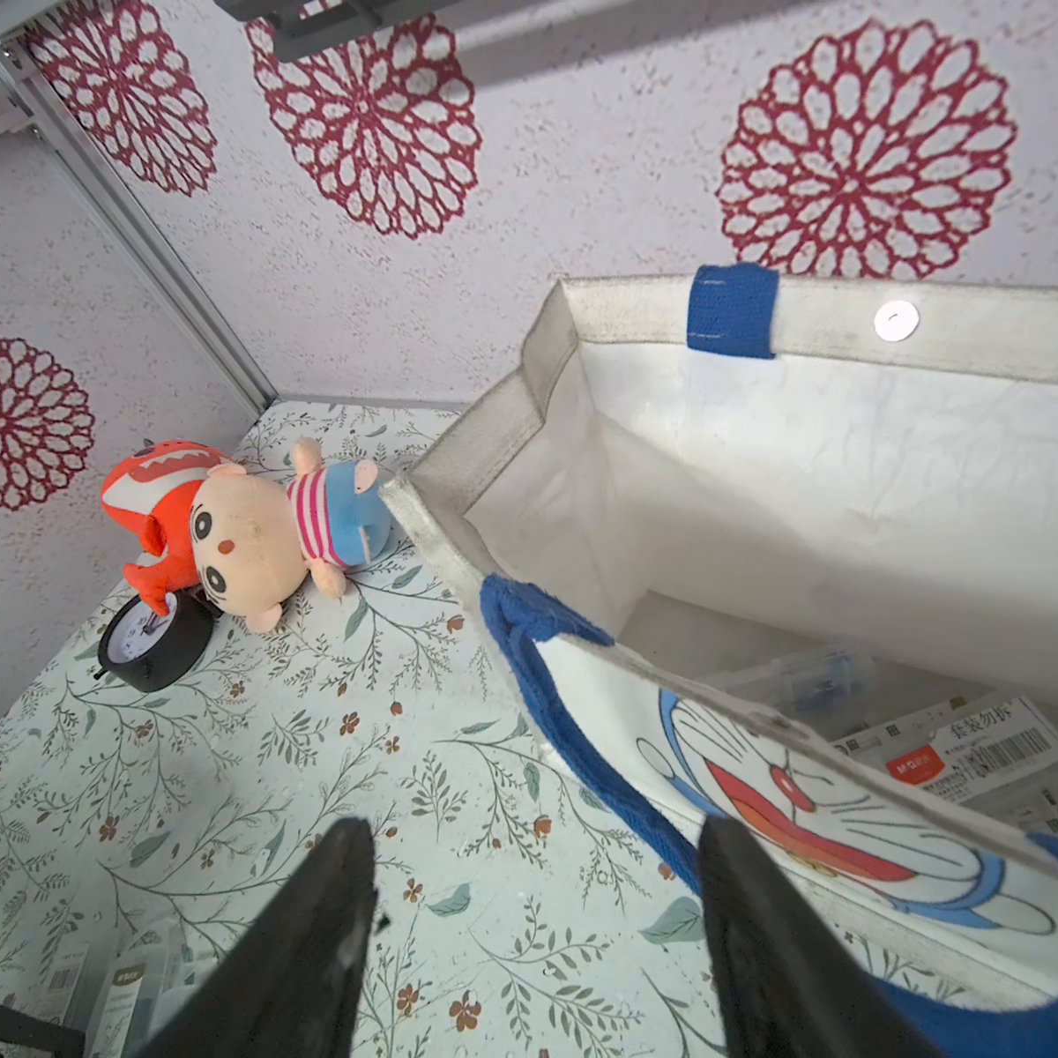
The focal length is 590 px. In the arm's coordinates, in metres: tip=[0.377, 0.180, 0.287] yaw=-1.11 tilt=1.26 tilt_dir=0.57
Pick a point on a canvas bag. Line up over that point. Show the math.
Canvas bag: pixel (889, 477)
Where the gripper would land: (725, 1046)
Error right in the picture ≈ 0.119 m
Error up in the picture ≈ 0.156 m
Picture right, in the arm's axes = (cos(yaw), sin(yaw)) = (cos(-1.11), sin(-1.11)) = (0.445, -0.896)
Picture up, in the arm's axes = (-sin(yaw), cos(yaw)) = (0.896, 0.445)
Move = error right × picture right + error up × picture up = 0.119 × (0.445, -0.896) + 0.156 × (0.896, 0.445) = (0.193, -0.037) m
New position = tip + move = (0.377, 0.180) + (0.193, -0.037) = (0.570, 0.143) m
Length of the move = √(0.193² + (-0.037)²) = 0.197 m
Lined up before moving (within 0.02 m)? 0.197 ≥ 0.02, so no
